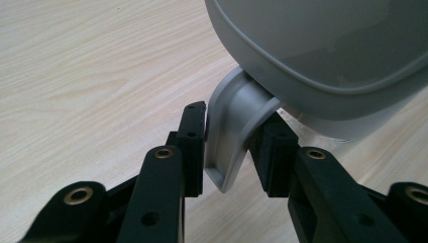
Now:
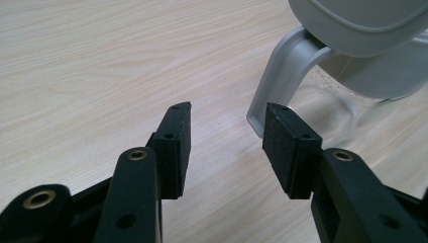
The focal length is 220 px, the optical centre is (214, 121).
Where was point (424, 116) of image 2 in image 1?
[412, 125]
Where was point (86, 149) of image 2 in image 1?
[13, 210]
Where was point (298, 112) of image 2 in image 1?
hidden
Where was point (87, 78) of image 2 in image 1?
[23, 116]
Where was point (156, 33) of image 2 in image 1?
[109, 52]
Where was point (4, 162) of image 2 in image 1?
out of view
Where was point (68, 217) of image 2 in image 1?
on the gripper
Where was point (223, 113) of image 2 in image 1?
hidden
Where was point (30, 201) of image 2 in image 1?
on the gripper
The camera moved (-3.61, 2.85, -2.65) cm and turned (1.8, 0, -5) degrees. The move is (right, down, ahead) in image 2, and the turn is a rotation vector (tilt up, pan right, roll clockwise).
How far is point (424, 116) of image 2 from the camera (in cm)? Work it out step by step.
Same point in image 1: (412, 125)
Lens distortion: small
Without the rotation = (412, 125) rotated by (-1.8, 0, 5) degrees = (411, 149)
Parallax in y = 149 - 116 = 33 px
Pixels from centre = 149 - 121 = 28 px
Depth = (focal length * move down - pixels from centre * move ahead) / parallax = (220 * 2.85 - 28 * (-2.65)) / 33 = (627 - (-74.2)) / 33 = 701.2 / 33 = 21.2 cm
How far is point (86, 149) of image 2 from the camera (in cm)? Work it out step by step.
Same point in image 1: (13, 210)
Lens distortion: small
Without the rotation = (13, 210) rotated by (-1.8, 0, 5) degrees = (3, 200)
Parallax in x = 3 - 86 = -83 px
Pixels from centre = 3 - 214 = -211 px
Depth = (focal length * move right - pixels from centre * move ahead) / parallax = (220 * (-3.61) - (-211) * (-2.65)) / (-83) = (-794.2 - 559.15) / (-83) = -1353.35 / (-83) = 16.3 cm
